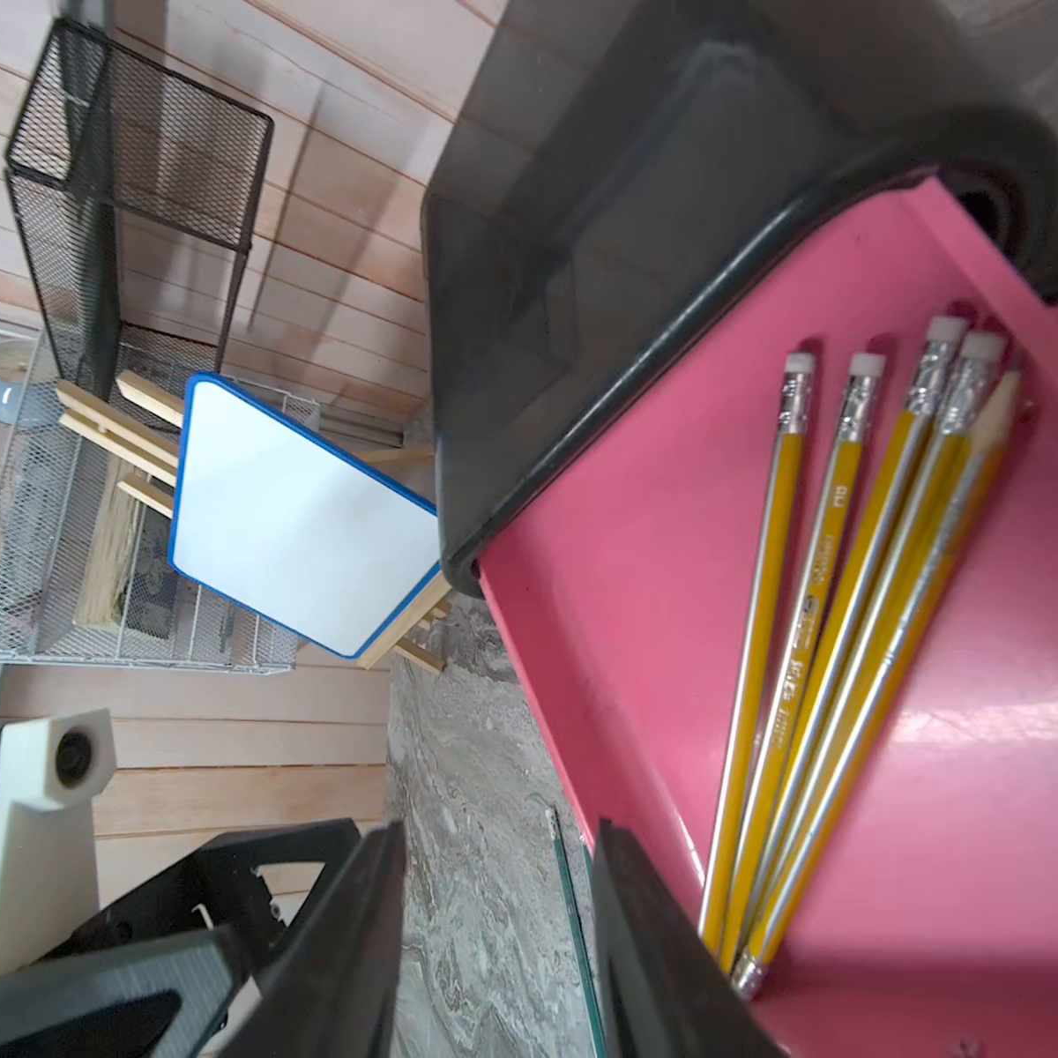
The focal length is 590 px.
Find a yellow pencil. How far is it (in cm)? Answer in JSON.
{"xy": [921, 402], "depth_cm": 12.9}
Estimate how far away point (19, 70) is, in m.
0.436
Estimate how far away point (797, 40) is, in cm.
11.6
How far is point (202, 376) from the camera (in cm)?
38.5
